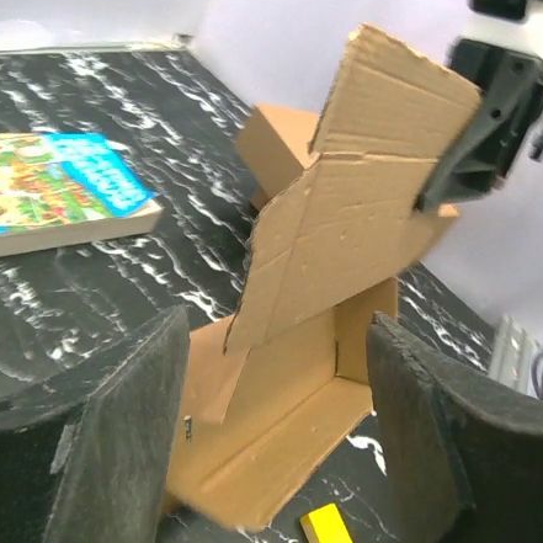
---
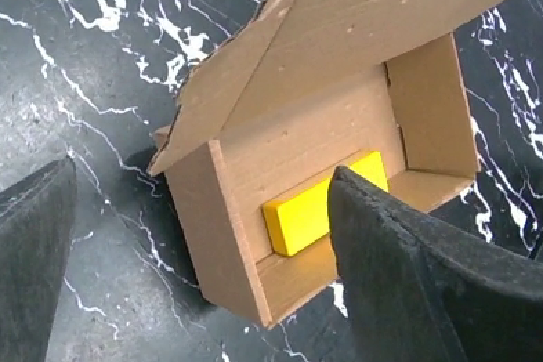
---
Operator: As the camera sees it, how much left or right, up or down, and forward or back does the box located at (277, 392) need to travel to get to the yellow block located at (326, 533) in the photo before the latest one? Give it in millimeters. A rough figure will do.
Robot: right: 37 mm; down: 122 mm; forward: 46 mm
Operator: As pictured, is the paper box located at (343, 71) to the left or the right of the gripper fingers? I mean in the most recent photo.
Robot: right
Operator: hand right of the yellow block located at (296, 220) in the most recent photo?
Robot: no
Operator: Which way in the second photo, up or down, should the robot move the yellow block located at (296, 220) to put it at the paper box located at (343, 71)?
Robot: up
